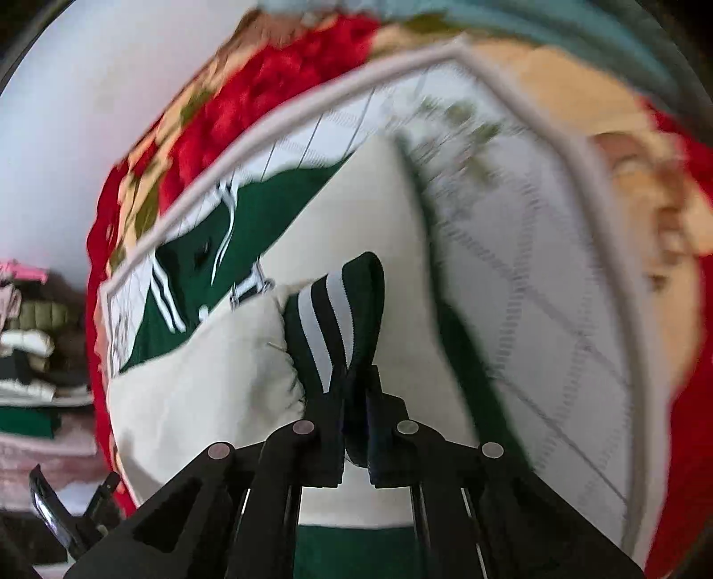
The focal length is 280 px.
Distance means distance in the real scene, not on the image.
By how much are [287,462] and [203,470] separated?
2.3 centimetres

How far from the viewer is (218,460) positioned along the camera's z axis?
0.192 ft

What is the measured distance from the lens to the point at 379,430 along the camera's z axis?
0.075m

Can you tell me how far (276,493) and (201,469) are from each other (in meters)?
0.023

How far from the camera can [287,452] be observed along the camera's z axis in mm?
63

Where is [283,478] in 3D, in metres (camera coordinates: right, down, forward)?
(-0.016, 0.041, 0.054)

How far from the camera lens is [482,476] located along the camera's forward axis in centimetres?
5.6

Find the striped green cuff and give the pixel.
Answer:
[343, 307]

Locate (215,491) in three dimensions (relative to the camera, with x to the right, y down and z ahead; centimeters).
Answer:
(-3.3, 4.5, 4.8)

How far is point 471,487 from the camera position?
0.189 ft

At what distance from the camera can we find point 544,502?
4.1 cm

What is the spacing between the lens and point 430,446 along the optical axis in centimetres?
6.7

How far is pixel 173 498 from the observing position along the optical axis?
44 mm
